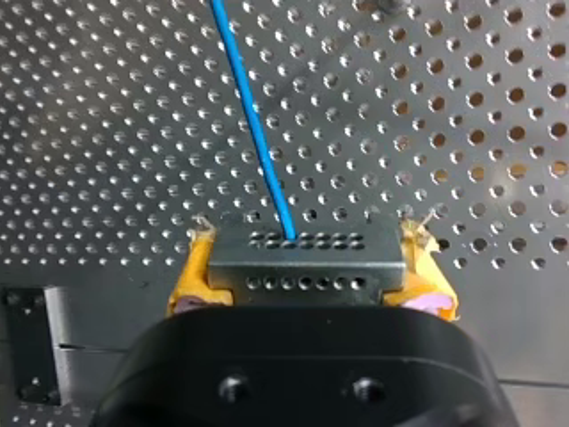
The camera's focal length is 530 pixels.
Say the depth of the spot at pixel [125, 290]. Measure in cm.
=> Roughly 40.2 centimeters
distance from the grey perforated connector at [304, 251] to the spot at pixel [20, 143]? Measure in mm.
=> Roughly 374 millimeters
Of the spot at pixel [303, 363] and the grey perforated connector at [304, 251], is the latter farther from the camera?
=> Yes
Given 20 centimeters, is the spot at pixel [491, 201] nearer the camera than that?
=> No
